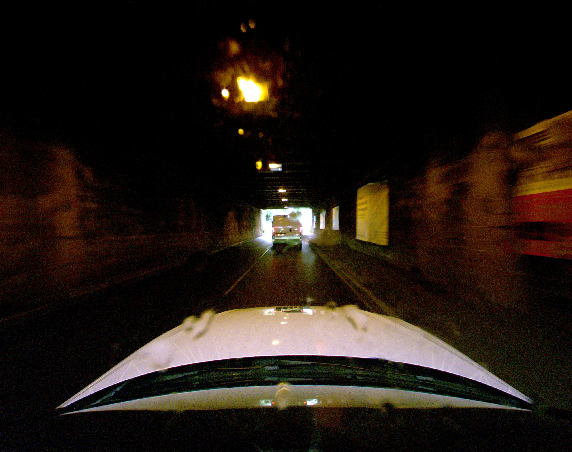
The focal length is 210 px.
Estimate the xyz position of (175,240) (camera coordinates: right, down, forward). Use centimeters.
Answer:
(-511, 70, 955)

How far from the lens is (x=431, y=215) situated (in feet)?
17.0

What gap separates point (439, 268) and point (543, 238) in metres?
2.20

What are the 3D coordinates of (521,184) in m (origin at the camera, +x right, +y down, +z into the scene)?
(3.41, -0.58, 3.15)

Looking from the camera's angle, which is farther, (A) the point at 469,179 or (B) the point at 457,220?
(B) the point at 457,220

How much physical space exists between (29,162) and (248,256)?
7.55 meters

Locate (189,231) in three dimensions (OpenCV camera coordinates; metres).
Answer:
(-5.09, 0.35, 10.87)

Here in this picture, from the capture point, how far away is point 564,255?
2613mm

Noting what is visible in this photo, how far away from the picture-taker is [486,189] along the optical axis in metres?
3.75

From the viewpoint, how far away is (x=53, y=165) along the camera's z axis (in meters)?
4.80

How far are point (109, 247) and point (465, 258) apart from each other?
8.79m

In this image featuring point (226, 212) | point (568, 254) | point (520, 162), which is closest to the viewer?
point (568, 254)

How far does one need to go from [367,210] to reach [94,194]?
9.45 m

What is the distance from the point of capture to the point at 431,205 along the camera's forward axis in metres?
5.21

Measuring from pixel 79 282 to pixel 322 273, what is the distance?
6.31 meters

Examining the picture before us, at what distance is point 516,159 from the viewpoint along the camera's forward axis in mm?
3239

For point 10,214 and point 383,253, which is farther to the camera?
point 383,253

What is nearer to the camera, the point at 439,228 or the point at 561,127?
the point at 561,127

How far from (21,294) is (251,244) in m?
13.2

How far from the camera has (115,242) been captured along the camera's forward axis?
633 centimetres

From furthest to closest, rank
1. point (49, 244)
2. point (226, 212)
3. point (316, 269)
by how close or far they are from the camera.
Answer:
point (226, 212) > point (316, 269) > point (49, 244)

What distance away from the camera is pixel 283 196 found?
74.3ft

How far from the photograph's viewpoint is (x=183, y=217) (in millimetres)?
10423
